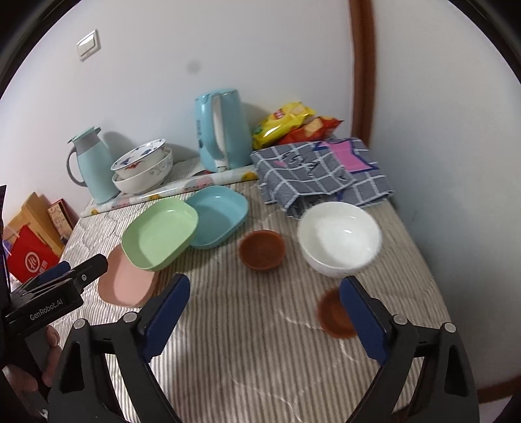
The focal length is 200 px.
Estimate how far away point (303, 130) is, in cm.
43.3
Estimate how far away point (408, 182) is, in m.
0.432
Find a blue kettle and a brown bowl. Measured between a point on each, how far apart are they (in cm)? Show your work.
Blue kettle: at (223, 131), depth ≈ 41.5 cm
Brown bowl: at (261, 250), depth ≈ 32.0 cm
Gap across the image ≈ 26.7 cm
Depth gap = 41.5 − 32.0 = 9.5 cm
Straight-line distance = √(gap across the image² + depth gap²) = √(26.7² + 9.5²) = 28.3 cm
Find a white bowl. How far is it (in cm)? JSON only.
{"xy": [339, 237], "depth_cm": 30.5}
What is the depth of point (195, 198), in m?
0.411
